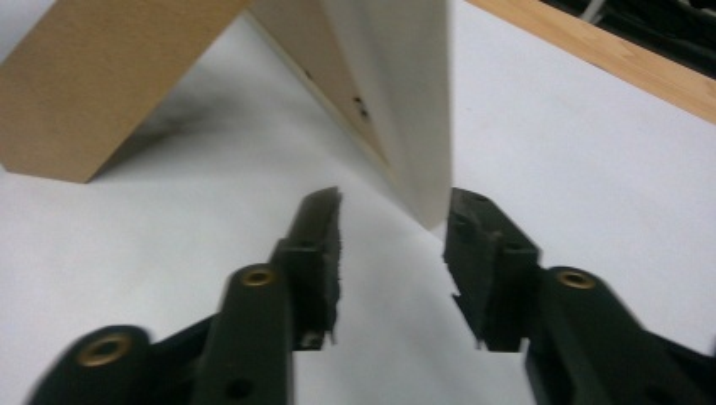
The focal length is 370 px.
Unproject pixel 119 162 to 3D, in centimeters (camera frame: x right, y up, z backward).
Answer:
(-14.3, 2.4, -21.9)

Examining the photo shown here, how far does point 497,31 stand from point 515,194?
174mm

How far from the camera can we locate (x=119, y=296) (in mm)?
178

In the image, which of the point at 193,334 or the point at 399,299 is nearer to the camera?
the point at 193,334

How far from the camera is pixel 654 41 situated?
143.5 cm

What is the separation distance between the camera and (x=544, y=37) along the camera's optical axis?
352 millimetres

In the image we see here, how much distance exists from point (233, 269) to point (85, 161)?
0.10 meters

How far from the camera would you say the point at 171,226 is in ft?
0.66

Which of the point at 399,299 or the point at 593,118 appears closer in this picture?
the point at 399,299

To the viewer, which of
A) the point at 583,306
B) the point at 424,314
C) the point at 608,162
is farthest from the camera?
the point at 608,162

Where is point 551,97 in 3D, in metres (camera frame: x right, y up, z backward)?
(0.148, 0.080, -0.278)

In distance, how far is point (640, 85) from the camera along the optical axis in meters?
0.32

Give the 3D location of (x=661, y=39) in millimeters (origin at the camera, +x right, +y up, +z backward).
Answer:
(1201, 643, -1442)

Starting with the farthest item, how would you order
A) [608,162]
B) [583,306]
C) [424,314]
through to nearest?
[608,162] > [424,314] > [583,306]

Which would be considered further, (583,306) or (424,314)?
(424,314)

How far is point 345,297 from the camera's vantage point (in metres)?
0.18

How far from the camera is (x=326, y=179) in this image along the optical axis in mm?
223

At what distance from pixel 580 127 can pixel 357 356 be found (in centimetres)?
22.3

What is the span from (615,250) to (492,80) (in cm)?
15.0

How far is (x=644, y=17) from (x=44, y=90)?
1965 mm

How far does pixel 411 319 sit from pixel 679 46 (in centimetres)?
186.9

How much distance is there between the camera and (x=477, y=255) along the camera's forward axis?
82 mm

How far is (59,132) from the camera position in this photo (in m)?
0.19
